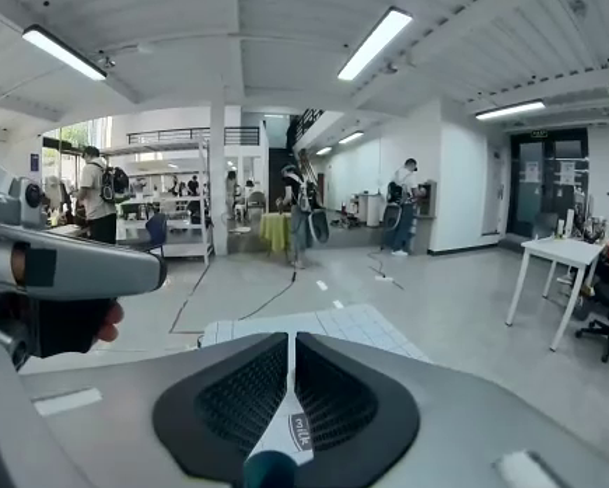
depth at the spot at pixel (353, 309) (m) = 0.80
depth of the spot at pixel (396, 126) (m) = 3.96
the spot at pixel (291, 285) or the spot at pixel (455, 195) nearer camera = spot at pixel (291, 285)
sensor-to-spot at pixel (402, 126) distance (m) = 3.81
